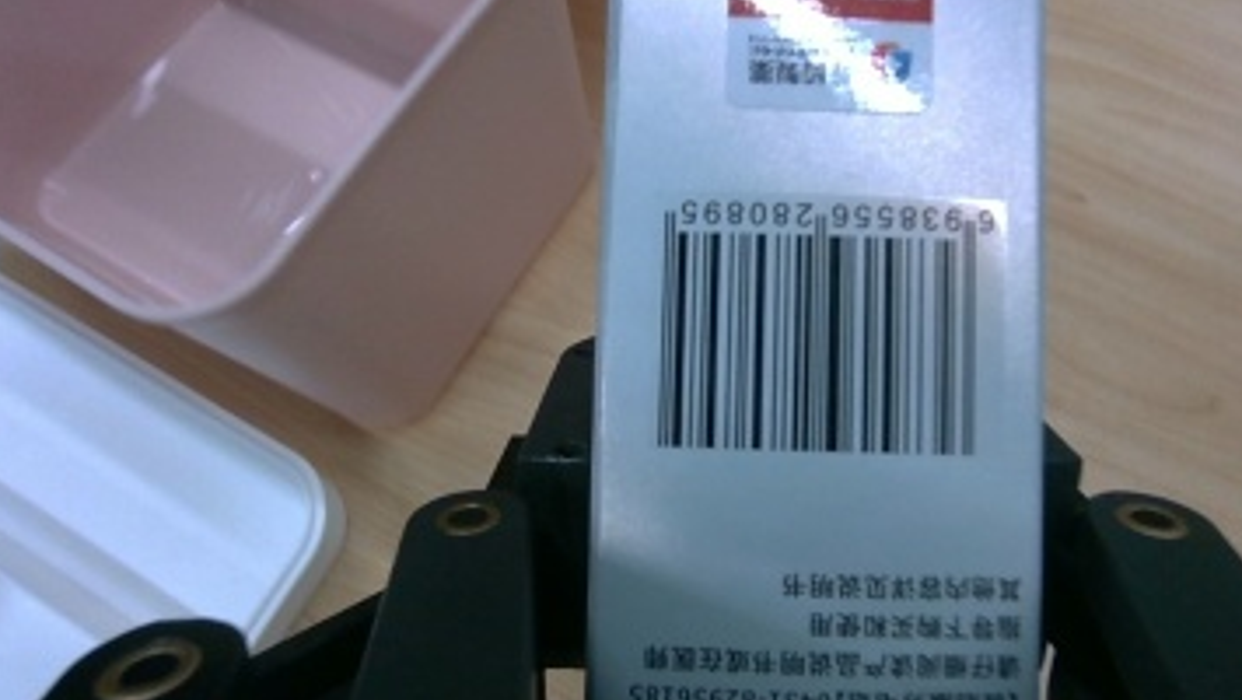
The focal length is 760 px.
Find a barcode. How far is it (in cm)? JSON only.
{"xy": [816, 316], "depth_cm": 6.9}
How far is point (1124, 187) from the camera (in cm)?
31.2
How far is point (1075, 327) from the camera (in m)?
0.29
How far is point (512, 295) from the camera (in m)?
0.30
